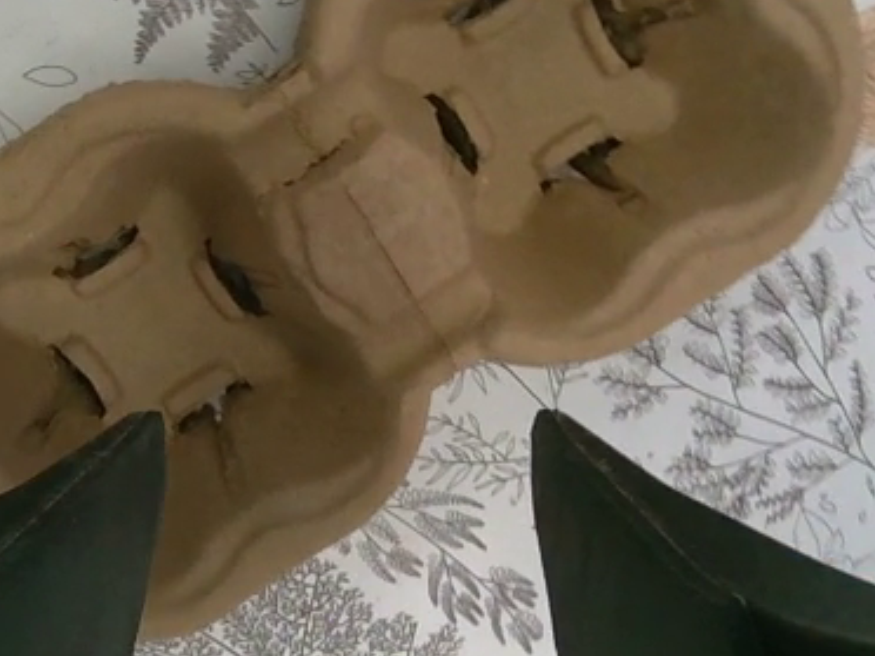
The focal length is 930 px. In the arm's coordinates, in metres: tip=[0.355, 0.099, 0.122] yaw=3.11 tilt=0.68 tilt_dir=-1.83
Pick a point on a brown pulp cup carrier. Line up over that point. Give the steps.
Brown pulp cup carrier: pixel (565, 102)
Going straight down, the gripper lands at: (296, 334)
Gap right in the image ≈ 0.067 m
Gap up in the image ≈ 0.052 m
Image right, in the arm's axes = (cos(yaw), sin(yaw)) = (cos(3.11), sin(3.11)) = (-1.000, 0.032)
Image up, in the arm's axes = (-sin(yaw), cos(yaw)) = (-0.032, -1.000)
Move = gap right * image right + gap up * image up = 0.067 * (-1.000, 0.032) + 0.052 * (-0.032, -1.000) = (-0.069, -0.050) m
Goal = tip + move = (0.355, 0.099) + (-0.069, -0.050) = (0.286, 0.049) m
Distance to move = sqrt((-0.069)^2 + (-0.050)^2) = 0.085 m
Lined up already (within 0.02 m)? 0.085 >= 0.02, so no
